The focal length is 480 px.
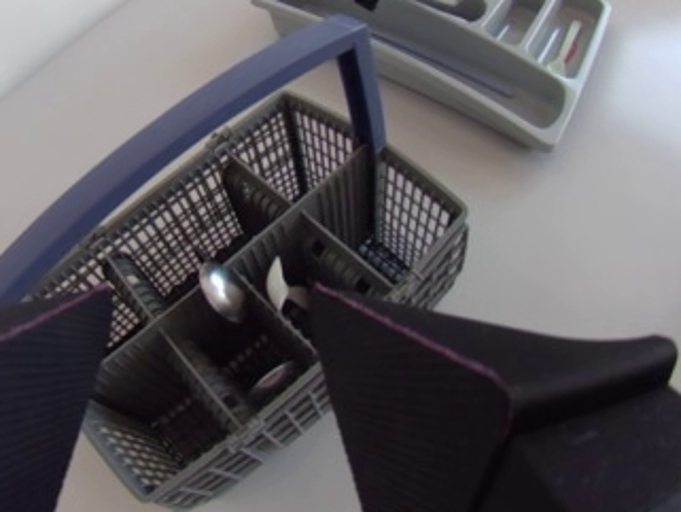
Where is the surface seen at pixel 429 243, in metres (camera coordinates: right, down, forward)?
(0.057, -0.007, 0.301)

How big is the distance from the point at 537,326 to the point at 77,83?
573 millimetres

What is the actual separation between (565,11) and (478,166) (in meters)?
0.282

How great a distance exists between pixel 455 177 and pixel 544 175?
0.085 metres

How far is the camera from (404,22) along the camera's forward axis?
474mm

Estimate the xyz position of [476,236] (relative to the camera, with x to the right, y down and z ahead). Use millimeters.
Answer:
(110, -12, 379)

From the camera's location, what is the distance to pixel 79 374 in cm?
8.1

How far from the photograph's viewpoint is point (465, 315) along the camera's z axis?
350 mm

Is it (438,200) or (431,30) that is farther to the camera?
(431,30)

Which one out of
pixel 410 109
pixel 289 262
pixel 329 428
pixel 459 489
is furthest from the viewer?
pixel 410 109

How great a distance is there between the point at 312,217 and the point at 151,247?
0.111 meters

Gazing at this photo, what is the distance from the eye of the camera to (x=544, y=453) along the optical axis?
4.7 centimetres

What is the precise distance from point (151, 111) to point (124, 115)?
1.34 inches

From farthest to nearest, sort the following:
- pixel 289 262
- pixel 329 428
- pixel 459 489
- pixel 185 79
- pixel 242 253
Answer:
pixel 185 79, pixel 329 428, pixel 289 262, pixel 242 253, pixel 459 489

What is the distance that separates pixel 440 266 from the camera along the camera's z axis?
264 millimetres

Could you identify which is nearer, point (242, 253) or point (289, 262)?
point (242, 253)

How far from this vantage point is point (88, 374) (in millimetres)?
86

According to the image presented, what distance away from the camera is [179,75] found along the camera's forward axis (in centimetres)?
49.7

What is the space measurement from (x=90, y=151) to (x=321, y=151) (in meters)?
0.282

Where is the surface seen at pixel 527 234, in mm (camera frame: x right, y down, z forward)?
(155, -12, 377)

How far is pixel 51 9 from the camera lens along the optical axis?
517 millimetres

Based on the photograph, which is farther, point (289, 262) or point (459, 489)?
point (289, 262)

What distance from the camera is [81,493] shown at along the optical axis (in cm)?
28.9
